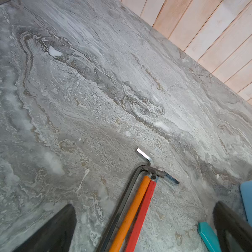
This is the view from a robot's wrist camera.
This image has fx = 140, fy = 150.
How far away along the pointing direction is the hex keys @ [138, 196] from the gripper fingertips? Close to 0.078 m.
